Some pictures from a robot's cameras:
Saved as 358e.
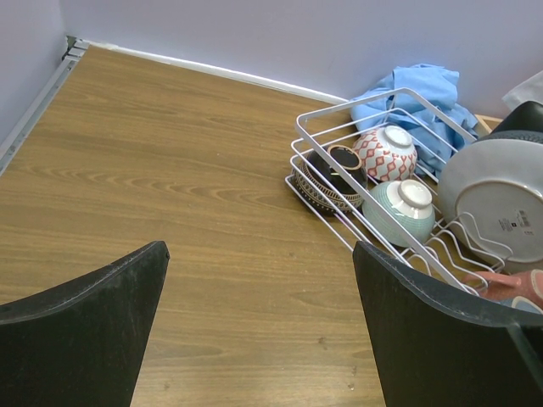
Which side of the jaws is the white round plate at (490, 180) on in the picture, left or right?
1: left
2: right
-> 2
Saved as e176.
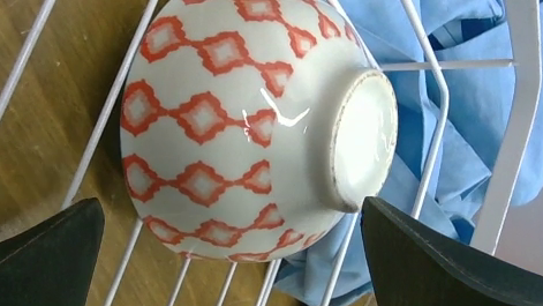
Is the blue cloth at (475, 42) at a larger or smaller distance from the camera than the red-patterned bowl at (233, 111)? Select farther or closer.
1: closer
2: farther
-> 2
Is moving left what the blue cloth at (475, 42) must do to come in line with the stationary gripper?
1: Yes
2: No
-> 1
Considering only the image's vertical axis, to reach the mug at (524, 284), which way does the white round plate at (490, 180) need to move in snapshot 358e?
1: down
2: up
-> 1
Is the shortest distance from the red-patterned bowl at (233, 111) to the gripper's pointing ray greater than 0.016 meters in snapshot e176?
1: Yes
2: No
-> 1
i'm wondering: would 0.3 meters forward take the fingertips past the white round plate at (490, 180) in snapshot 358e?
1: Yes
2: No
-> 1
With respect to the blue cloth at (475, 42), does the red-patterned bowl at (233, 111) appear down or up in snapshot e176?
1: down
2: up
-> 1
